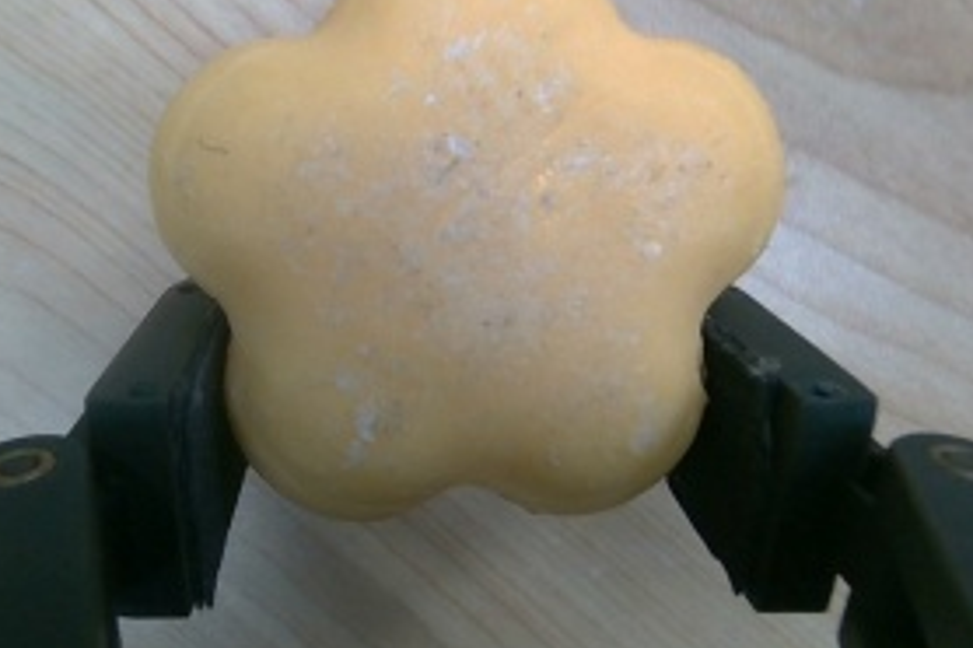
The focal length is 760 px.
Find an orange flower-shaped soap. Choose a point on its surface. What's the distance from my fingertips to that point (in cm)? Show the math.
Where the fingertips would meet: pixel (464, 345), depth ≈ 11.2 cm
Orange flower-shaped soap: pixel (470, 173), depth ≈ 6.7 cm
Forward = object depth - fingertip depth = 6.7 - 11.2 = -4.5 cm
Right of the fingertips ≈ -0.3 cm
Down from the fingertips ≈ -1.8 cm
Distance = sqrt(forward^2 + right^2 + down^2) = sqrt((-4.5)^2 + (-0.3)^2 + (-1.8)^2) = 4.9 cm
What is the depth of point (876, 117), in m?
0.118
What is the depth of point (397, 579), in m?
0.125
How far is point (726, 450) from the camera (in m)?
0.077
